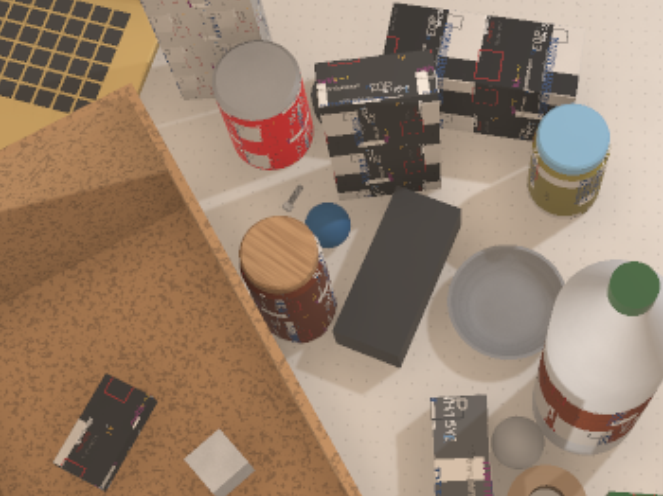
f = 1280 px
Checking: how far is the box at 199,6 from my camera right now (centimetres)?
About 102.8 centimetres.

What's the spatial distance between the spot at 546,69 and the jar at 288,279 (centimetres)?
About 28.8 centimetres.

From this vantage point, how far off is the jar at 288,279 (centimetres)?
About 95.4 centimetres.

